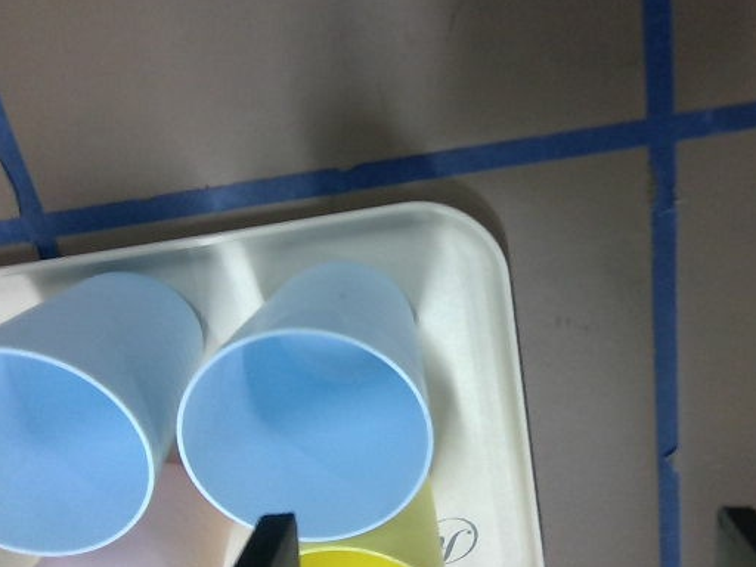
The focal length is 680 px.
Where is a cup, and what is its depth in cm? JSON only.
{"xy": [70, 448], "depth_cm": 23.6}
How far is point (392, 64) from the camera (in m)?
0.256
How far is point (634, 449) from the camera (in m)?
0.324
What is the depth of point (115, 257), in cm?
27.8
